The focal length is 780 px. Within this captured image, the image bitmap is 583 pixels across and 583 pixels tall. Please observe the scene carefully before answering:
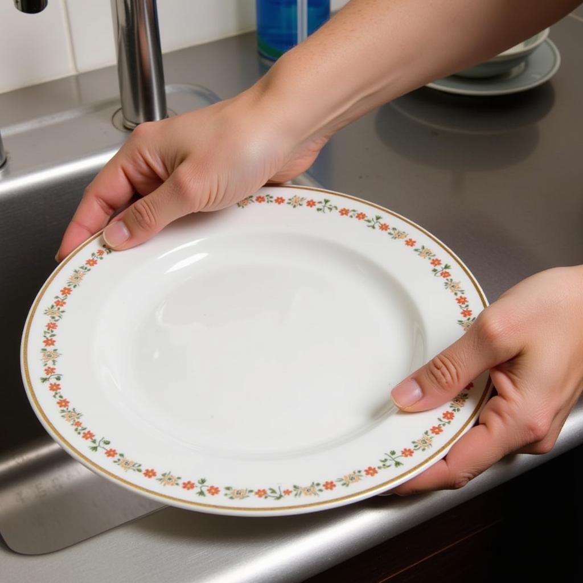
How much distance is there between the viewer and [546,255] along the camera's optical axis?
77 cm

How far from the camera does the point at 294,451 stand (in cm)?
54

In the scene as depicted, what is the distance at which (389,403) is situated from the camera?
58cm

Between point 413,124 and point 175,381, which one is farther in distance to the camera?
point 413,124

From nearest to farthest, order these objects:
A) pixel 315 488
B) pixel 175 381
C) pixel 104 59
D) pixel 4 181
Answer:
pixel 315 488 < pixel 175 381 < pixel 4 181 < pixel 104 59

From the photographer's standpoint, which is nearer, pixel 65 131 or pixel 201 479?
pixel 201 479

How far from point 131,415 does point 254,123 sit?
0.28 m

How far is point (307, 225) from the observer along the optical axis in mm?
715

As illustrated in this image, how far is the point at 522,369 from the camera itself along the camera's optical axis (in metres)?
0.54

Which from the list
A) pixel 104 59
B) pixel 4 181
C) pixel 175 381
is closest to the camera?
pixel 175 381

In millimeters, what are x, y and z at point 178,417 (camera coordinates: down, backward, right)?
(93, -574, -83)

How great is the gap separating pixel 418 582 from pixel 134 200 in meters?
0.44

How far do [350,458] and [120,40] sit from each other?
52 cm

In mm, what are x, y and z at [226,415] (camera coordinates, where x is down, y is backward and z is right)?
(92, -580, -48)

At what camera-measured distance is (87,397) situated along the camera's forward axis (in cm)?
55

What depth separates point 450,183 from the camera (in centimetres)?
87

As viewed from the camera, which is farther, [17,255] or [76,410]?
[17,255]

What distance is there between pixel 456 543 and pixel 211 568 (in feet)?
0.87

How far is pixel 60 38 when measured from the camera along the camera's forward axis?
3.11ft

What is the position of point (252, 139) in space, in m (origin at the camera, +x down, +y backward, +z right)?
(-0.13, -0.68, -0.03)

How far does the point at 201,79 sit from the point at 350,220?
1.31ft

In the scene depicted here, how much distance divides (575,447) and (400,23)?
0.41 metres

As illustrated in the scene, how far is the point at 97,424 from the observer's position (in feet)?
1.73
